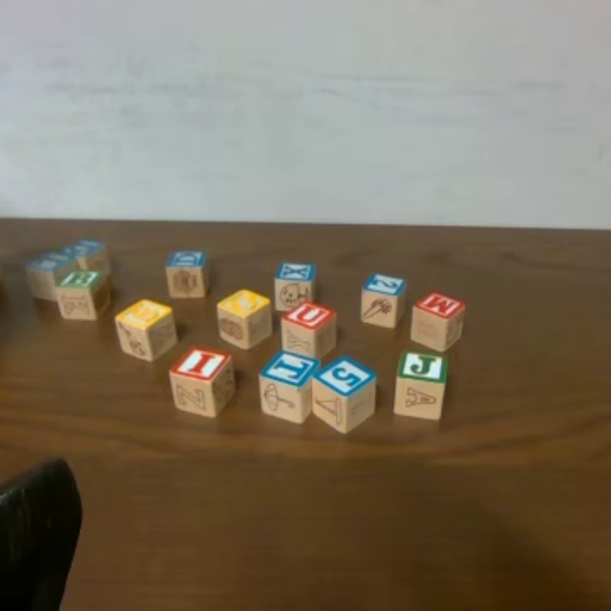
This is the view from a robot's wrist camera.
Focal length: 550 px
Operator: Imagine looking back at the camera from the far side of the scene. Would the green block at x=421, y=365 be on your left or right compared to the yellow-topped cube at x=243, y=311?
a: left b: right
Robot: a
Operator: If I drag the yellow-topped cube at x=243, y=311 straight toward the green block at x=421, y=365, which way does it move in the image, left or right?
a: left b: right
Robot: b
